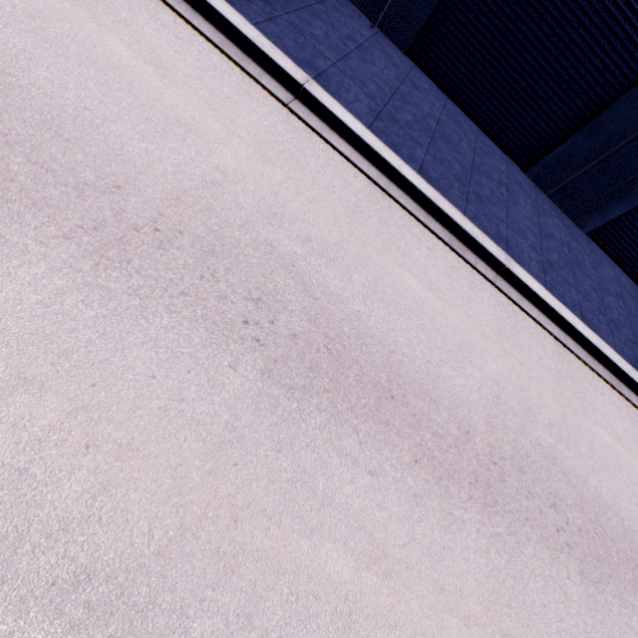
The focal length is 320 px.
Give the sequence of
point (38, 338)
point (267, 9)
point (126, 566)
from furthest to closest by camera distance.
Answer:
point (267, 9), point (38, 338), point (126, 566)

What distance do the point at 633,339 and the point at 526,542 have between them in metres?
7.54

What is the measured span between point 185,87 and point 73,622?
5.49 m

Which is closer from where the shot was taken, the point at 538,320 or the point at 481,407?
the point at 481,407

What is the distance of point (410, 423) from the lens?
382 cm

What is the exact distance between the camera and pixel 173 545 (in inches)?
89.8

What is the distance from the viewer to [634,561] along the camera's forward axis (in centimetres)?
489

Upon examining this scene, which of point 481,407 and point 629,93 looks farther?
point 629,93

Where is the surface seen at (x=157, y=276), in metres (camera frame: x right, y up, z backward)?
(-1.54, 0.40, -3.03)

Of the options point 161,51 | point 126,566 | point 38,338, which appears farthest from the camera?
point 161,51

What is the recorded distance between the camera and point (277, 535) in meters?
2.63

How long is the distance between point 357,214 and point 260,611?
4.77 meters

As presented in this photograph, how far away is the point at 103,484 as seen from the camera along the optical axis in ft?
7.31

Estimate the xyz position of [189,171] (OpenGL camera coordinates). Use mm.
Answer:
(-1513, 1723, -3738)

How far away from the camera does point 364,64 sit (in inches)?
276

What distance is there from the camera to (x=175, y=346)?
9.36ft

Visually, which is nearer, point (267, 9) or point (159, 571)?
point (159, 571)

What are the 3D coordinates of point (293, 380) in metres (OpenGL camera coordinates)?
(-0.26, -0.63, -3.29)

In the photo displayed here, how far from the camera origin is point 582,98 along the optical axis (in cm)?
844

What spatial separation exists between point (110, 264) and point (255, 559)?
2764mm

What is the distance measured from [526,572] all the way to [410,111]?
8.45 metres

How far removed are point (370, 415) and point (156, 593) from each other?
2.34m

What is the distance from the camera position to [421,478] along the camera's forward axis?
141 inches
